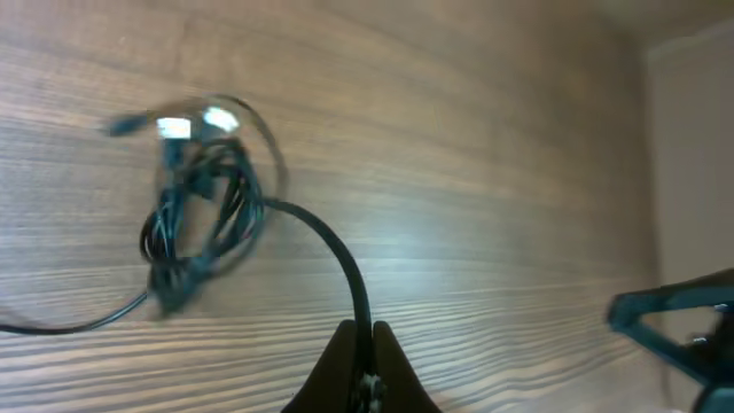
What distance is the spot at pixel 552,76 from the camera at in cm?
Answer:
58.8 centimeters.
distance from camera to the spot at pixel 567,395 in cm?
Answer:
54.2 centimeters.
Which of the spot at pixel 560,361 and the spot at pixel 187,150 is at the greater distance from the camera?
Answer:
The spot at pixel 560,361.
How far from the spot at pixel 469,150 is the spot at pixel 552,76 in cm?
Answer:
25.5 centimeters.
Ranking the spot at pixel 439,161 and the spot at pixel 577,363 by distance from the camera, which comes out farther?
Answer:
The spot at pixel 577,363.
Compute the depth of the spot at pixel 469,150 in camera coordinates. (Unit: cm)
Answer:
45.7 centimeters.
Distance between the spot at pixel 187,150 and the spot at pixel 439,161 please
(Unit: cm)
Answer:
26.4 centimeters.
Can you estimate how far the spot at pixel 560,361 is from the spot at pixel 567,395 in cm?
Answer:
5.2 centimeters.
